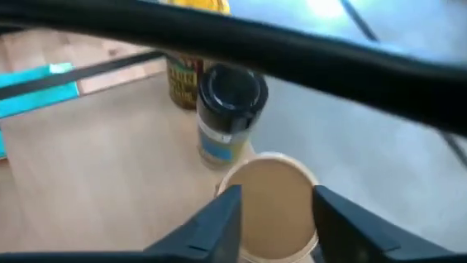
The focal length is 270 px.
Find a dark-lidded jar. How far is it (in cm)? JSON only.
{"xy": [233, 87], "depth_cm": 16.2}
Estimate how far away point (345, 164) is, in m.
1.244
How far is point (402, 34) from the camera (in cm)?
159.9
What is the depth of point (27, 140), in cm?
22.7
